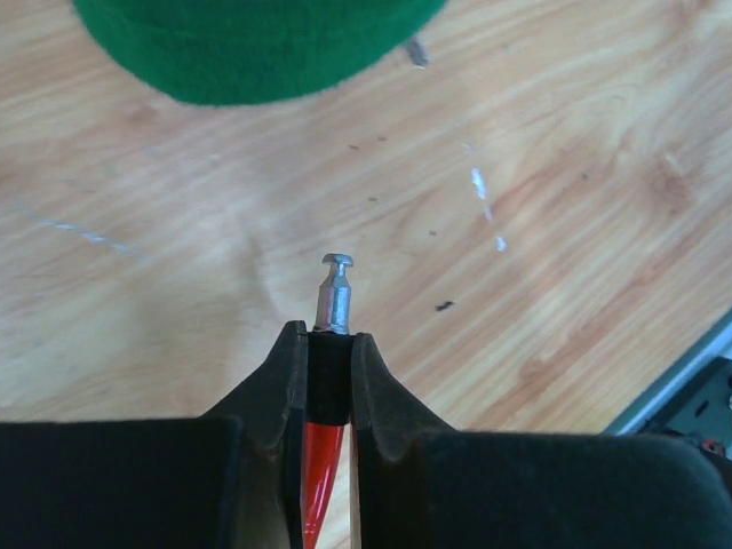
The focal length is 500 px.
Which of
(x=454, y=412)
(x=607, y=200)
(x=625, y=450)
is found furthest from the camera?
(x=607, y=200)

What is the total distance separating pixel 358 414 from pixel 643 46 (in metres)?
0.277

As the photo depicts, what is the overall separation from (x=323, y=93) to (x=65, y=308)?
0.116m

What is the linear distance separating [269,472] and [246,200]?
0.142m

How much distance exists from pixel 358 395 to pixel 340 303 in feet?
0.156

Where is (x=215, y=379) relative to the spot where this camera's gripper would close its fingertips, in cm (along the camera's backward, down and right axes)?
(-3.0, 1.9, -4.5)

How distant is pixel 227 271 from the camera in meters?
0.175

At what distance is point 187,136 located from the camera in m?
0.162

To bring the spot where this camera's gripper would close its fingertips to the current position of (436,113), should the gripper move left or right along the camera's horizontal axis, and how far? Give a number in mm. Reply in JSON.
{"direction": "right", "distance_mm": 40}

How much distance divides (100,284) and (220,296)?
40 millimetres

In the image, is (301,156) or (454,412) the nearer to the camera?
(301,156)

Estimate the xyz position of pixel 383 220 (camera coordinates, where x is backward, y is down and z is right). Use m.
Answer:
(-0.205, -0.022, 0.007)

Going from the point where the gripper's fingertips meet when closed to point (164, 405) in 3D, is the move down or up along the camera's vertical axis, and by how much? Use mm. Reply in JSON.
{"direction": "down", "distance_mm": 27}

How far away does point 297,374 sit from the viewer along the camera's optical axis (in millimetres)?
103

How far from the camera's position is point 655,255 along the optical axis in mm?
304

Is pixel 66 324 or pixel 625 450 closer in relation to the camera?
pixel 625 450

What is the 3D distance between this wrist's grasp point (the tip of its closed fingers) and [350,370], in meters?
0.033

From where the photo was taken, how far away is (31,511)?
29mm

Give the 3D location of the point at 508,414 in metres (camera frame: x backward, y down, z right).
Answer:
(-0.262, 0.073, 0.074)

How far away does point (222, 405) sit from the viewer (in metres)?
0.086

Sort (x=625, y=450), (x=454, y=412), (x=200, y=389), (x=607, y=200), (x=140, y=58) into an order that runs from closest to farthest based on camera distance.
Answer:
1. (x=625, y=450)
2. (x=140, y=58)
3. (x=200, y=389)
4. (x=454, y=412)
5. (x=607, y=200)

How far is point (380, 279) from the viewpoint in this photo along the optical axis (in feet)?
0.685

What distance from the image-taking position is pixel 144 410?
6.60 inches

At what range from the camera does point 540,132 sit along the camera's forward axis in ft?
0.793

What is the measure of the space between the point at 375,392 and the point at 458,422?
163 mm

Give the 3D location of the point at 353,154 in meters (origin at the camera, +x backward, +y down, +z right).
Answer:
(-0.194, -0.047, -0.005)

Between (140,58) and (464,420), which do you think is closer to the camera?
(140,58)
